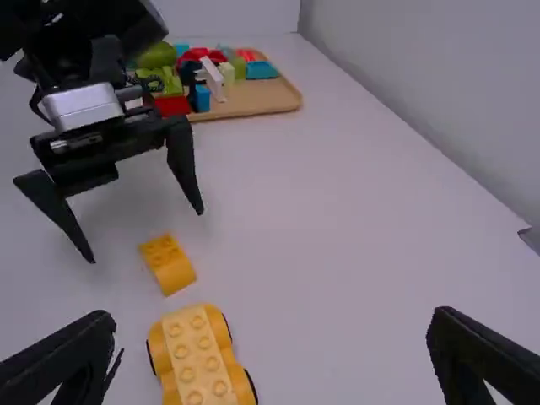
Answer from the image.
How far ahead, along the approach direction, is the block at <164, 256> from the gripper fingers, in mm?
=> about 178 mm
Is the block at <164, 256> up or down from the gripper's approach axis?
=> down
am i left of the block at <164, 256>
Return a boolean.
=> false
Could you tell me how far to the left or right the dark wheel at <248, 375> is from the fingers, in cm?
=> 1.7 cm to the left
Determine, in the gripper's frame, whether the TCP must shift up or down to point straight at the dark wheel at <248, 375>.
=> down
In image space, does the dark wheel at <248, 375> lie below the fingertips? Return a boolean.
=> true
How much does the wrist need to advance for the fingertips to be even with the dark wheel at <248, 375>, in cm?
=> about 8.5 cm
